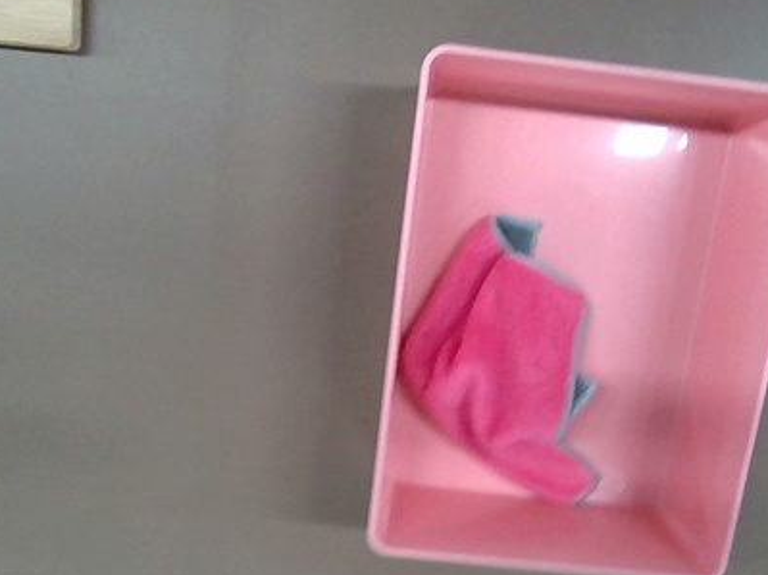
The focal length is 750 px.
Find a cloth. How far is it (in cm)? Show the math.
Location: (493, 358)
Endpoints: (485, 218), (501, 473)
Apparent size = sqrt((501 - 485)^2 + (473 - 218)^2) = 256 px
True size ≈ 19.6 cm
Distance = focal length * true size / apparent size = 750 * 19.6 / 256 = 57.4 cm
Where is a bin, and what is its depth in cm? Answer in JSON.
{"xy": [767, 339], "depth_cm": 47.1}
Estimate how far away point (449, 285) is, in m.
0.55
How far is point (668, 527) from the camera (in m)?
0.55
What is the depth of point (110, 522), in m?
0.59
